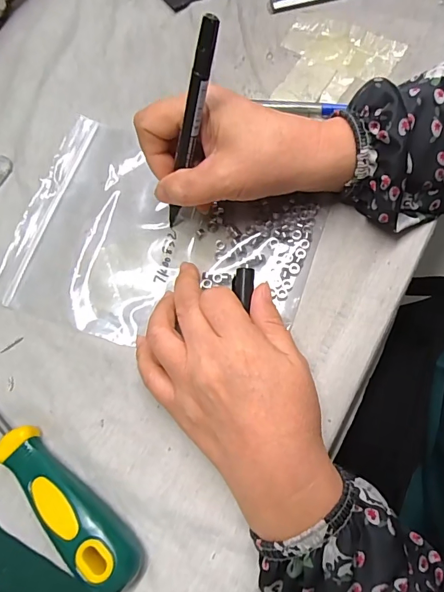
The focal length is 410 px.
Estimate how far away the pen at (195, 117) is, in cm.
23.8
